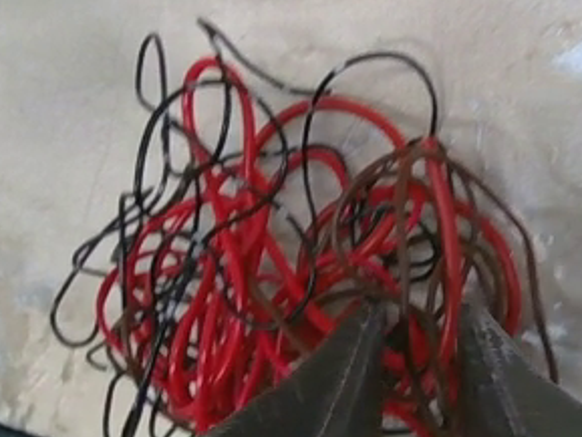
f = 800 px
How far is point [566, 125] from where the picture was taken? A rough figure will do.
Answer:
Somewhere near 7 in.
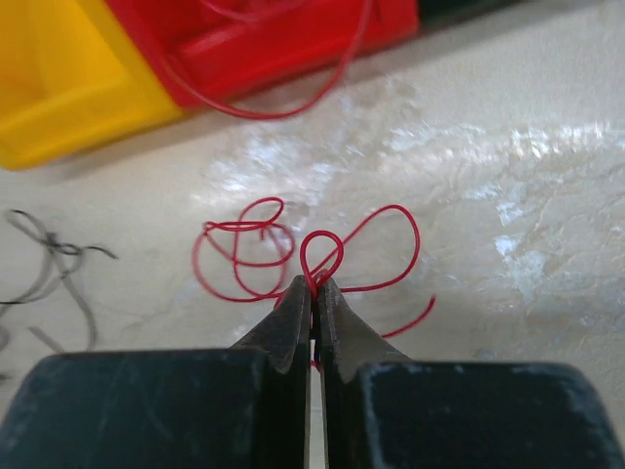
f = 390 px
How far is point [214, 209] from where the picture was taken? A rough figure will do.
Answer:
Somewhere near 9 in.
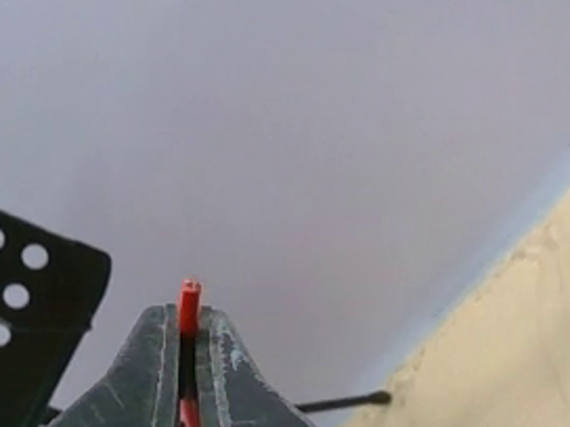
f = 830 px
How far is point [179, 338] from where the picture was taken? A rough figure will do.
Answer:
Somewhere near 5 in.
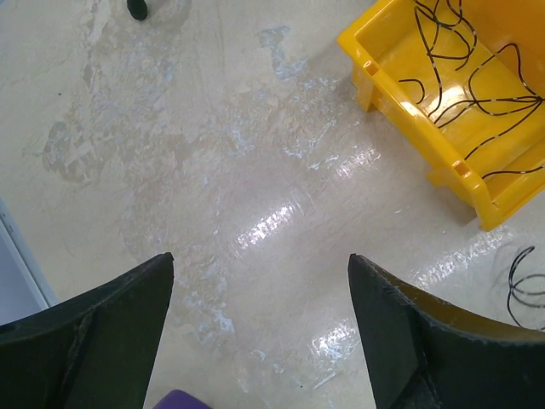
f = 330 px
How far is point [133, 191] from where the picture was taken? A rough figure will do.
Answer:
Somewhere near 14 in.
